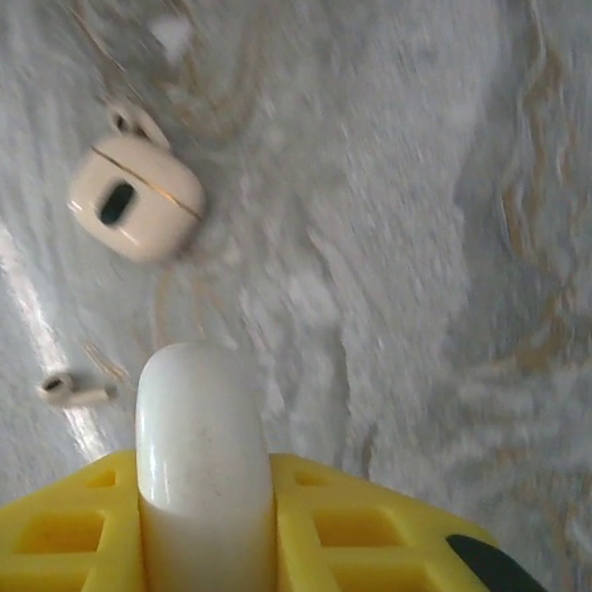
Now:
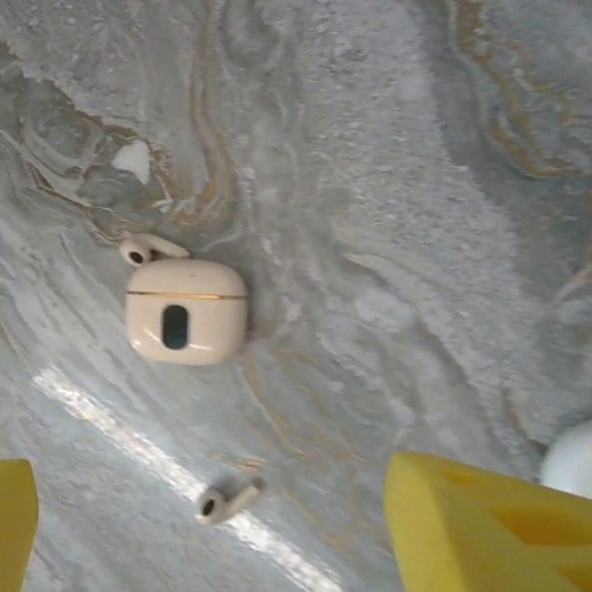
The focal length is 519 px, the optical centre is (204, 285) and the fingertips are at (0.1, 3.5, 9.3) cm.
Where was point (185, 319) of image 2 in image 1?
[129, 201]
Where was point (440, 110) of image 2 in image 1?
[472, 152]
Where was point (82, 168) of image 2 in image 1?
[120, 16]
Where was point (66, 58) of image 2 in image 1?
out of view
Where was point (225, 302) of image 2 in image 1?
[178, 210]
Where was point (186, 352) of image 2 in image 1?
[113, 235]
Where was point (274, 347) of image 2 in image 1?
[197, 278]
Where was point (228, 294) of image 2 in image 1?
[184, 204]
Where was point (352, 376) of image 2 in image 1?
[250, 343]
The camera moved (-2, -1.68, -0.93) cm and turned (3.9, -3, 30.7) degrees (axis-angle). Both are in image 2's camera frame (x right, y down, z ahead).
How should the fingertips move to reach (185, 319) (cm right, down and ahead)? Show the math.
Same point in image 1: (129, 201)
Lens distortion: small
With the camera's turn undone = (129, 201) rotated by (-3.9, 3, -30.7) degrees = (133, 278)
Parallax in x = 133 − 185 = -52 px
Pixels from centre = 133 − 204 = -71 px
Depth = (focal length × move right − pixels from centre × move ahead) / parallax = (519 × (-2) − (-71) × (-0.93)) / (-52) = (-1038 − 66.03) / (-52) = -1104.03 / (-52) = 21.2 cm
Right of the camera = (x − centre x) × depth / focal length = (185 − 204) × 21.2 / 519 = -0.8 cm
Down from the camera = (y − centre y) × depth / focal length = (319 − 285) × 21.2 / 519 = 1.4 cm
From the fingertips = (right, down, depth) − fingertips = (-0.8, 1.4, 21.2) − (0.1, 3.5, 9.3) = (-0.9, -2.1, 11.9) cm
Would closing now pinch that exact spot? no
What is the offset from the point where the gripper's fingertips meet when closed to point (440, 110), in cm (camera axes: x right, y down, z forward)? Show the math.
Same point in image 1: (472, 152)
Lens distortion: small
With the camera's turn undone = (472, 152) rotated by (-3.9, 3, -30.7) degrees = (402, 60)
Parallax in y = 60 − 110 = -50 px
Pixels from centre = 60 − 285 = -225 px
Depth = (focal length × move down − pixels from centre × move ahead) / parallax = (519 × (-1.68) − (-225) × (-0.93)) / (-50) = (-871.92 − 209.25) / (-50) = -1081.17 / (-50) = 21.6 cm
Right of the camera = (x − centre x) × depth / focal length = (440 − 204) × 21.6 / 519 = 9.8 cm
Down from the camera = (y − centre y) × depth / focal length = (110 − 285) × 21.6 / 519 = -7.3 cm
From the fingertips = (right, down, depth) − fingertips = (9.8, -7.3, 21.6) − (0.1, 3.5, 9.3) = (9.7, -10.8, 12.3) cm
Would closing now pinch that exact spot? no
